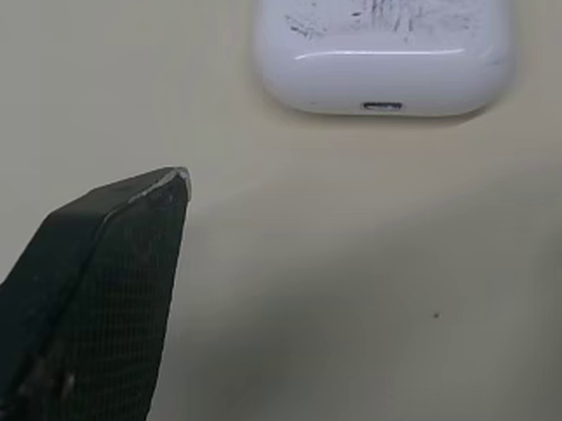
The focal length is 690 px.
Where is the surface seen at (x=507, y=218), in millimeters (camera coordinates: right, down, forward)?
(40, 2, 118)

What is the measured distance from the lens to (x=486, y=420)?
10.2 cm

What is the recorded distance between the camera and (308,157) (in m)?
0.13

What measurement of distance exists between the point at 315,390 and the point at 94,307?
1.75 inches

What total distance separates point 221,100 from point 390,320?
0.06 metres

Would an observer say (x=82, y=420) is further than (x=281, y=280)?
No

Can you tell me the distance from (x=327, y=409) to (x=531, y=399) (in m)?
0.03

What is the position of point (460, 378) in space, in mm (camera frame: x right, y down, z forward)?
(27, 26, 105)

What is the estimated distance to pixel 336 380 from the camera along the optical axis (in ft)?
0.35

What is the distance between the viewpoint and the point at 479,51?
0.12 metres

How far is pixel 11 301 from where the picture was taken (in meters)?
0.07

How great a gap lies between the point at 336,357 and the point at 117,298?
42 millimetres

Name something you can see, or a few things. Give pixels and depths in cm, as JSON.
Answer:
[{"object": "case", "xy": [383, 20], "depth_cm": 11.9}]

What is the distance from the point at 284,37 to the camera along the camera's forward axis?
12.1cm

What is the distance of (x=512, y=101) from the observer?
0.423ft

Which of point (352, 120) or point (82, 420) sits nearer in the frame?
point (82, 420)

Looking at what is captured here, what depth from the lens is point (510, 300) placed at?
11.0cm
